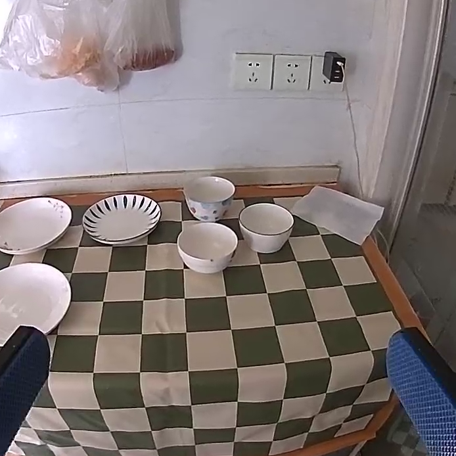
Q1. For someone facing the lens head-on, which arm, left or right, could reach the large plate at (29, 294) without crossing their body?
A1. right

Q2. Would the large plate at (29, 294) be on the left or right hand side of a person facing the camera head-on?
A2. right

